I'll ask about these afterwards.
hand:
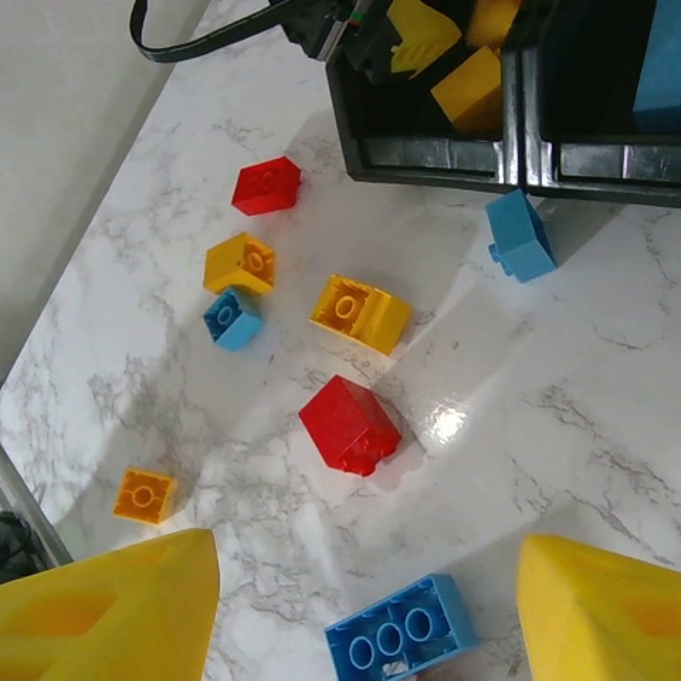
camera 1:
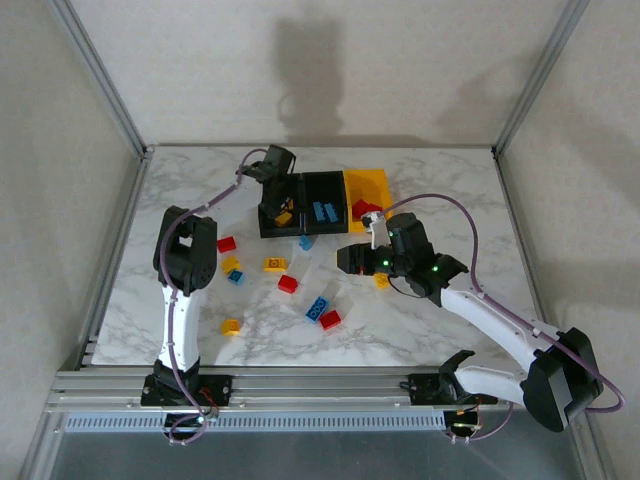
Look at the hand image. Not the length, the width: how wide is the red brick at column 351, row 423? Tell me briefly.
Around 4.9 centimetres across.
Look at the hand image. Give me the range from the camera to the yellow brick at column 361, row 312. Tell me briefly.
Somewhere near 30.9 centimetres.
